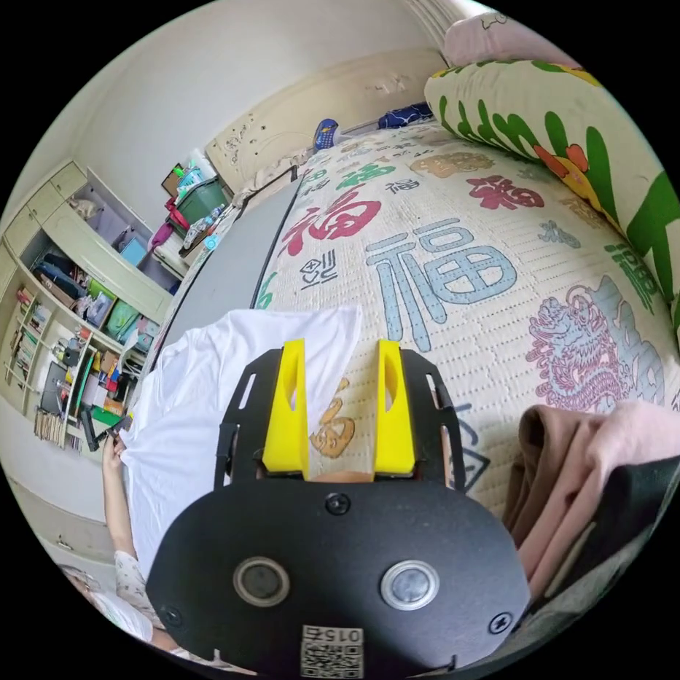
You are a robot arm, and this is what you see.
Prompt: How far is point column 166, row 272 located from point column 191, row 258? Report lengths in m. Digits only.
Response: 1.145

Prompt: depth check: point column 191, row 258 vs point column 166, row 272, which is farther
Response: point column 166, row 272

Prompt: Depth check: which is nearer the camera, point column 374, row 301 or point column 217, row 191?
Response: point column 374, row 301

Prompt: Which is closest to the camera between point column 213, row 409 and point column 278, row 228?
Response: point column 213, row 409

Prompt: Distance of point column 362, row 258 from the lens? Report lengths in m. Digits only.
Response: 0.253

